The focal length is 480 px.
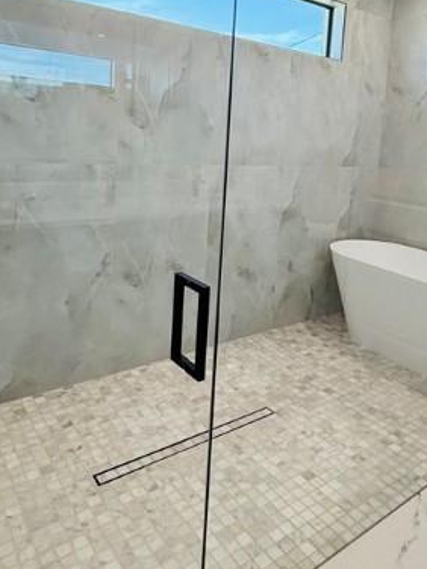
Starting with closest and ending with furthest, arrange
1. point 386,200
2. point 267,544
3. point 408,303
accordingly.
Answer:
point 267,544, point 408,303, point 386,200

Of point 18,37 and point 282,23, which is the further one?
point 282,23

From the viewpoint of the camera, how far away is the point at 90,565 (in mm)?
1683

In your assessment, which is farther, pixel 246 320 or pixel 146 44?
pixel 246 320

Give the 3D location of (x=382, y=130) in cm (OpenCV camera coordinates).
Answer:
(120, -109, 314)

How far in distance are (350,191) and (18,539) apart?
2.55m

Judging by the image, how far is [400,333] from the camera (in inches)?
109

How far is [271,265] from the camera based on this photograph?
3.10 meters

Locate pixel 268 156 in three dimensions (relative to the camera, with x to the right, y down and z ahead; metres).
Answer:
(0.35, -0.81, 2.88)

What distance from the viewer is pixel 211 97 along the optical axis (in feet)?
8.19

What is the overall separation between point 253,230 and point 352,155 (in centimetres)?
92

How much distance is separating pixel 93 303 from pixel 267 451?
3.54ft

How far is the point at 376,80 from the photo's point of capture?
303 cm

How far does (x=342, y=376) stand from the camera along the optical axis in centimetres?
276

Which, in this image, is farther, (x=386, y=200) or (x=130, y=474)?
(x=386, y=200)

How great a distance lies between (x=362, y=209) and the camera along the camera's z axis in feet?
10.7

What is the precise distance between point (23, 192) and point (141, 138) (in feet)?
2.03

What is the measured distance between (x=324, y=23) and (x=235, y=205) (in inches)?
52.7

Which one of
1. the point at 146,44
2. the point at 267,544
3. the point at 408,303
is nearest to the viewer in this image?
the point at 267,544

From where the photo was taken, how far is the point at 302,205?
3084 mm

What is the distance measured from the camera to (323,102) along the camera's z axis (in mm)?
2940

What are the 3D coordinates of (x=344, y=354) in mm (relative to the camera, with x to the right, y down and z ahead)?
(794, 386, 2962)

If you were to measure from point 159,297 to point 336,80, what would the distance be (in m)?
1.80
